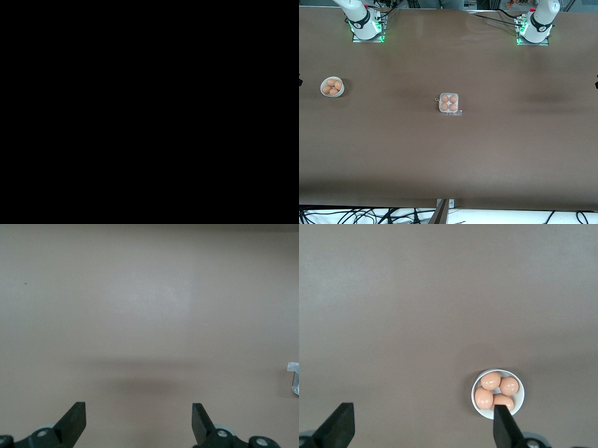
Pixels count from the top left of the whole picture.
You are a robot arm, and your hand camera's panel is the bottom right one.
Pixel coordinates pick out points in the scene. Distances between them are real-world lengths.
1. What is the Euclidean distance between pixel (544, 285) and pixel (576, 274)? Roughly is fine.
8 cm
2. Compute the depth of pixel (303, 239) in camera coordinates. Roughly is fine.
53 cm
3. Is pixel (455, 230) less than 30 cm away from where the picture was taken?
Nope
